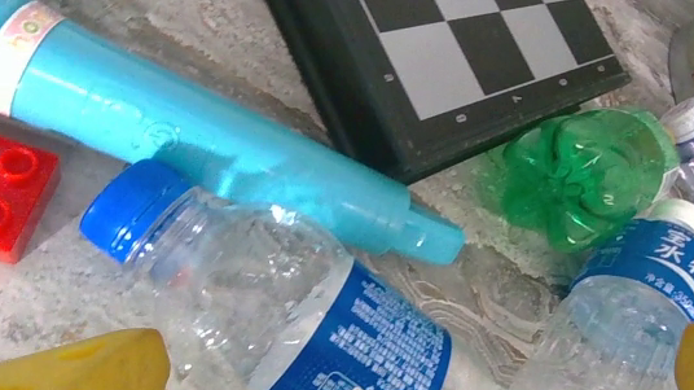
Tap the red brick at pixel column 17, row 196 on its left side, camera view. Does the red brick at pixel column 17, row 196 end up farther or closer, relative to the blue-capped bottle at pixel column 302, row 319?
Closer.

If I pad the canvas so the green bottle at pixel column 587, row 170 ends up centred, which side needs the extra padding, left or right?
Right.

If x runs from the photo's left edge rightward, is the green bottle at pixel column 587, row 170's x minus the blue-capped bottle at pixel column 302, row 319's x positive?
Yes.

